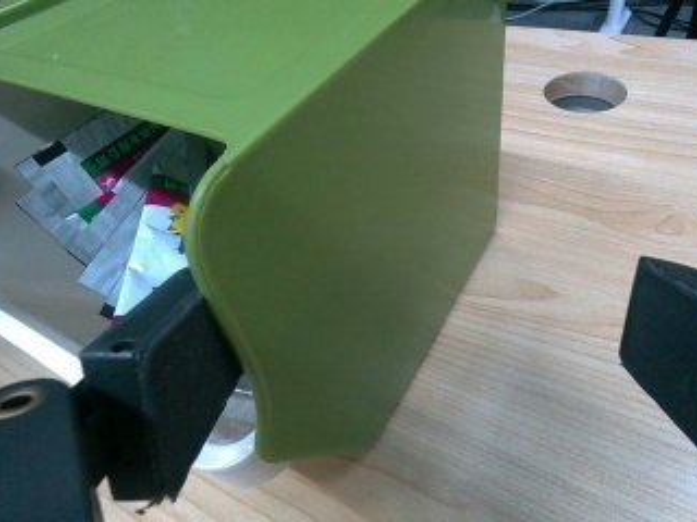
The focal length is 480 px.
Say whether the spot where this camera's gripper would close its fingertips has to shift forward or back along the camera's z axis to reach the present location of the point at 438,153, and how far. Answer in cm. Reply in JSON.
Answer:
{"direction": "forward", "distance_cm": 2.9}

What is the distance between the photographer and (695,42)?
0.30m

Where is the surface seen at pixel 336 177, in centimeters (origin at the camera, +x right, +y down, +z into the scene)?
(-0.2, -1.7, 9.8)

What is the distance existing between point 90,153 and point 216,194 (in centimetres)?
13.1

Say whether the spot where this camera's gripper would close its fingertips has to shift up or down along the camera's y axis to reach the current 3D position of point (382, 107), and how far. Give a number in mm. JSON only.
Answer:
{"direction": "up", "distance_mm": 41}

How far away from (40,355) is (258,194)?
105 millimetres

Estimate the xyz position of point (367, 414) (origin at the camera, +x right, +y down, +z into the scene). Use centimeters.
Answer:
(0.6, 4.9, 15.1)

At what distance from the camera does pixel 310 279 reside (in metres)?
0.10

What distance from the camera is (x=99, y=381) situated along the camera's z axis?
0.206ft

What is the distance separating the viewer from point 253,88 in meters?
0.09

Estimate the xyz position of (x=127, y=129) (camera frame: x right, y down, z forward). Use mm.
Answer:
(-82, -49, 184)

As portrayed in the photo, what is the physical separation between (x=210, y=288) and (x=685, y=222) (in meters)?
0.22

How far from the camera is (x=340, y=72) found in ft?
0.29

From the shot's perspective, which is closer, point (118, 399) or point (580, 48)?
point (118, 399)

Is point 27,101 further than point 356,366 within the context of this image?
Yes

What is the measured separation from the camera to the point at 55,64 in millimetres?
115

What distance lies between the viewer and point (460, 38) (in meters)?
0.13

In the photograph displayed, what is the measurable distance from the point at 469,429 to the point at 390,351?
0.04 m

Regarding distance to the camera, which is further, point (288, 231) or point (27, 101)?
point (27, 101)

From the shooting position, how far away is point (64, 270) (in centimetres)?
18.2

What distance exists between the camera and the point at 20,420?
5.8 centimetres

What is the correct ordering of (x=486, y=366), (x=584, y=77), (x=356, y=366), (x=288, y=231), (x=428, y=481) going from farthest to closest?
(x=584, y=77), (x=486, y=366), (x=428, y=481), (x=356, y=366), (x=288, y=231)

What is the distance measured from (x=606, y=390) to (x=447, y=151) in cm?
10.5

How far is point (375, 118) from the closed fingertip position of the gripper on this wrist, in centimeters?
4.0

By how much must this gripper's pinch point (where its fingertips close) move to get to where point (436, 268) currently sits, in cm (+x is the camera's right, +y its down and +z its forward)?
(1.4, -0.4, 5.6)

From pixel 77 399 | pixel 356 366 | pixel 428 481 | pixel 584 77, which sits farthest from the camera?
pixel 584 77

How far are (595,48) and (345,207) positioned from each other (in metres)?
0.32
